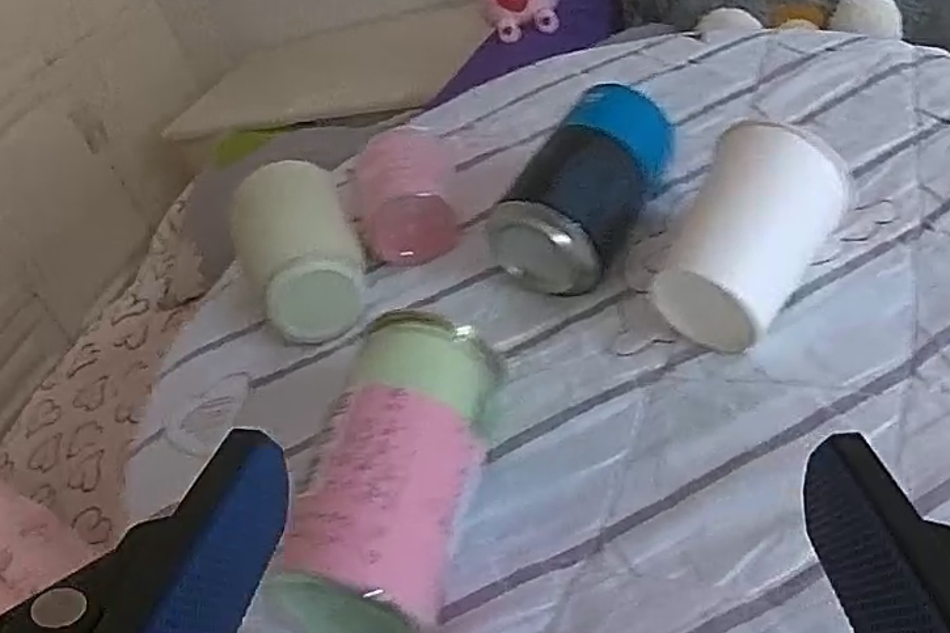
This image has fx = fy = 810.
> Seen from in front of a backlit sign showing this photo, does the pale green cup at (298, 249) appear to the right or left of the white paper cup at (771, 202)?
left
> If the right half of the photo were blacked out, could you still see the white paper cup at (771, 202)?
no
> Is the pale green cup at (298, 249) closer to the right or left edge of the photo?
left
